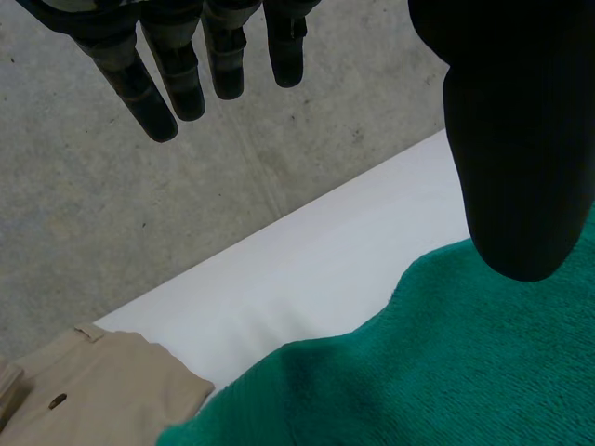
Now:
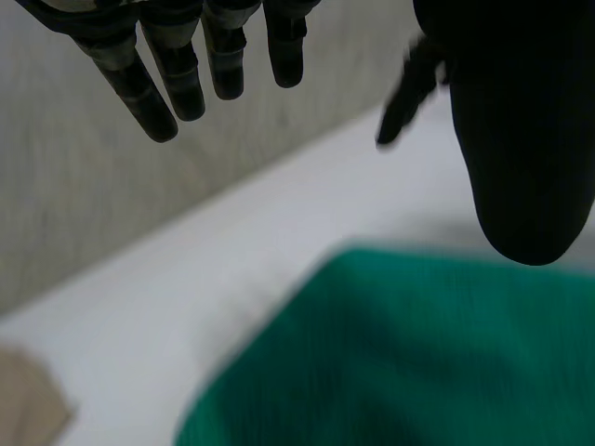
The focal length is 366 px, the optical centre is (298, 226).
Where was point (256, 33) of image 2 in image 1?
[335, 51]
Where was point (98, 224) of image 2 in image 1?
[187, 226]
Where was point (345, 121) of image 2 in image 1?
[415, 134]
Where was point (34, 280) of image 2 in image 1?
[129, 276]
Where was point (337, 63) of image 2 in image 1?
[409, 79]
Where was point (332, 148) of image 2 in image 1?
[406, 158]
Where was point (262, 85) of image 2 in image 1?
[339, 99]
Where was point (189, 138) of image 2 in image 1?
[271, 148]
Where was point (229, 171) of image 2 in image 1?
[306, 180]
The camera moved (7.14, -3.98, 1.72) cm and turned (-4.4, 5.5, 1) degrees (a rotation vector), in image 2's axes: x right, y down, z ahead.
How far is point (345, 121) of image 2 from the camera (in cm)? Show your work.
In image 1: (415, 134)
Lens distortion: small
Without the rotation = (415, 134) rotated by (4.4, -5.5, -1) degrees = (378, 105)
Shift in x = 378 - 345 = 33 px
Pixels from centre = 378 - 298 = 80 px
Depth = (focal length × move right - pixels from centre × move ahead) / shift = (366 × 7.14 - 80 × 1.72) / 33 = (2613.24 - 137.6) / 33 = 2475.64 / 33 = 75.0 cm
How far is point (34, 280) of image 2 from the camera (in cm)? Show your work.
In image 1: (129, 276)
Lens distortion: small
Without the rotation = (129, 276) rotated by (4.4, -5.5, -1) degrees = (87, 253)
Shift in x = 87 - 34 = 53 px
Pixels from centre = 87 - 298 = -211 px
Depth = (focal length × move right - pixels from centre × move ahead) / shift = (366 × 7.14 - (-211) × 1.72) / 53 = (2613.24 - (-362.92)) / 53 = 2976.16 / 53 = 56.2 cm
